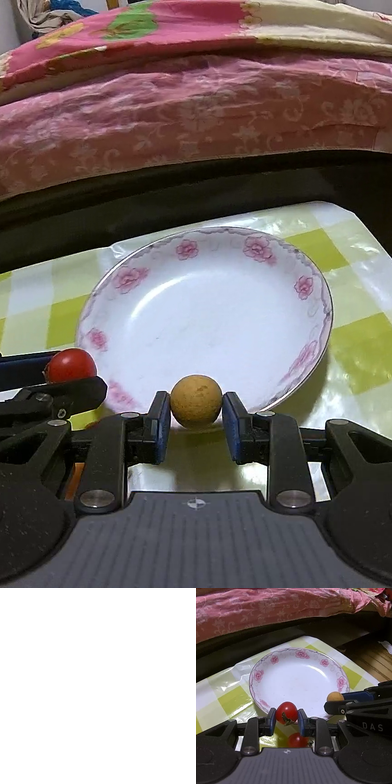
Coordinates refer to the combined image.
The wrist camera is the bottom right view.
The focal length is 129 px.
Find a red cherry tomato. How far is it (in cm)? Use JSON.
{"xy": [286, 713], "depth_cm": 13.7}
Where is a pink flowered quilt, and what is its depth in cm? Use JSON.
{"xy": [251, 606], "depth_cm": 24.4}
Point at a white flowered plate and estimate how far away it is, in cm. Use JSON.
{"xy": [279, 678], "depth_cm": 25.4}
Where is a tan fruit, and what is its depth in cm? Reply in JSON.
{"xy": [335, 696], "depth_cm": 15.9}
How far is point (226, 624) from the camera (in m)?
0.23
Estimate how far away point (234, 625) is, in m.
0.25
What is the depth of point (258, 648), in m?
0.30
